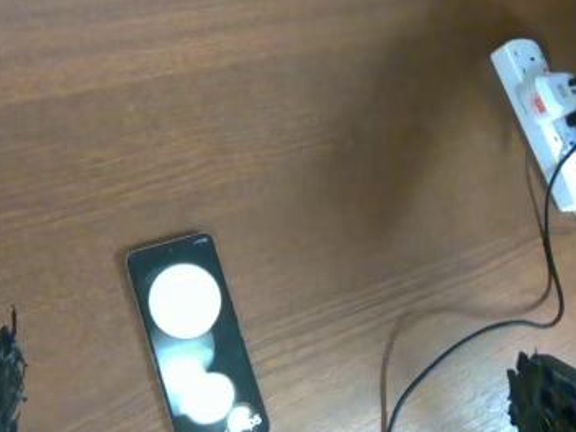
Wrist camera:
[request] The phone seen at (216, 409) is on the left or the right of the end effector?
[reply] left
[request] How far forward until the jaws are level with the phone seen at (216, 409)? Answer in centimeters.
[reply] 21.4
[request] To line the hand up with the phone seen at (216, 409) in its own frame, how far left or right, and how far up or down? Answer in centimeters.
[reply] 4.5 left, then 25.1 down
